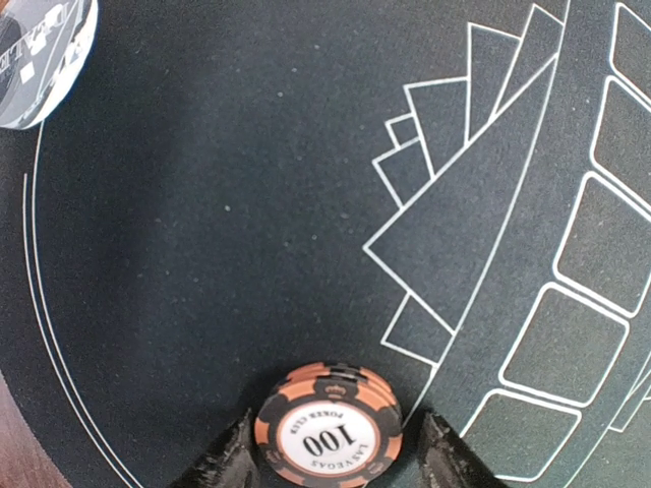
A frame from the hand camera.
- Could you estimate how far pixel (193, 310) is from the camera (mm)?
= 88
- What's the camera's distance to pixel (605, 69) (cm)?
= 7.4
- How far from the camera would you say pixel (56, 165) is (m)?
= 0.083
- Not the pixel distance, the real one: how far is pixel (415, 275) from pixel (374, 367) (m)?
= 0.028
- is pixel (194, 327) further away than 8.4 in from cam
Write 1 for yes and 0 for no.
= 0
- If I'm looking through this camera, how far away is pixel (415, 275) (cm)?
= 8.5
